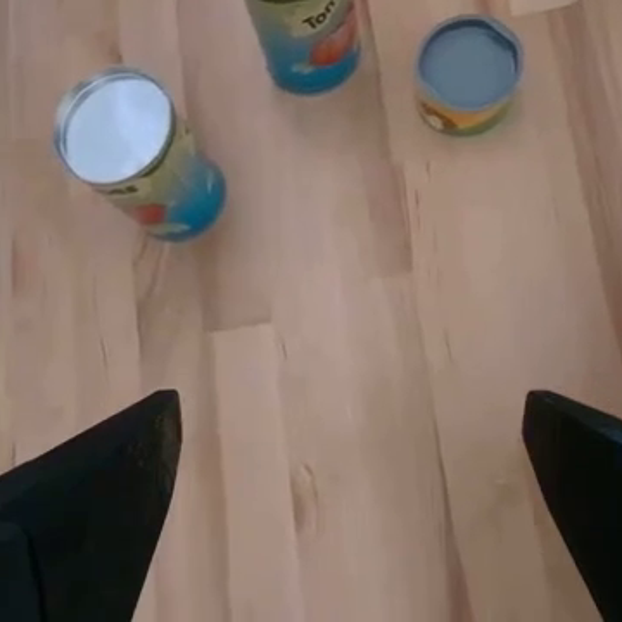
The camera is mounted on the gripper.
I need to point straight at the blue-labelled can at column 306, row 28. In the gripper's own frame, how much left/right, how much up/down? left 1.4cm, up 9.7cm
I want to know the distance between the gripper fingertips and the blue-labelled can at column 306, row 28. approx 28.1cm
